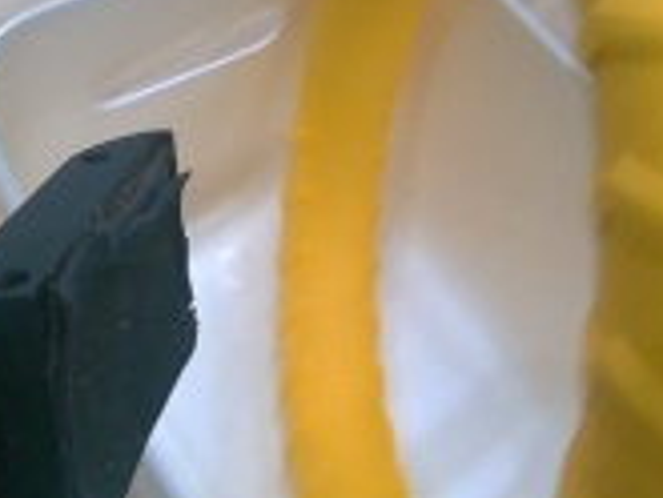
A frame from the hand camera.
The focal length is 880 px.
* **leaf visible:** no
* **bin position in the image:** (142, 42)
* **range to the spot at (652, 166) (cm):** 16
